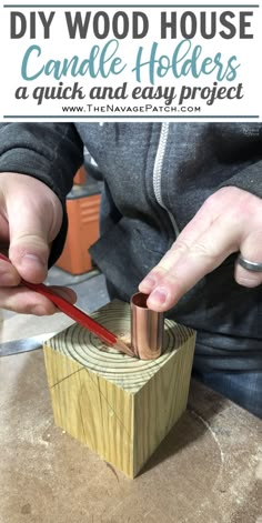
Could you tell me the width of the pine wood cube?
Answer:
10.5 centimetres
Could you tell me the width of the copper tube in wood?
Answer:
2.2 centimetres
What's the distance from my viewpoint to the copper tube in wood?
Answer:
43.9 centimetres
camera to the pine wood cube distance pls
Answer:
42.0 centimetres
From the image, estimate how long the copper tube in wood really is.
Answer:
4.8 centimetres
